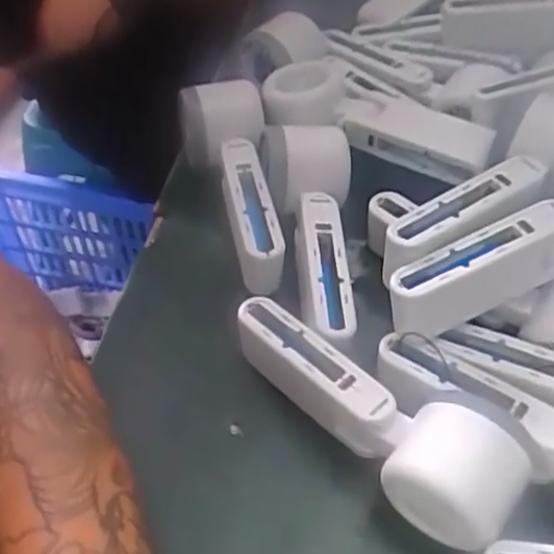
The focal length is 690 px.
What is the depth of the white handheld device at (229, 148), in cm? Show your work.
Edges: (219, 82), (254, 294)
True span: about 14.2 cm
Span in pixels = sqrt((254 - 219)^2 + (294 - 82)^2) = 215 px
Distance from the camera = focal length * true span / span in pixels = 690 * 14.2 / 215 = 45.6 cm
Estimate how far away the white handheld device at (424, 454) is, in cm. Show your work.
Edges: (238, 328), (525, 487)
True span: about 17.3 cm
Span in pixels = sqrt((525 - 238)^2 + (487 - 328)^2) = 328 px
Distance from the camera = focal length * true span / span in pixels = 690 * 17.3 / 328 = 36.4 cm
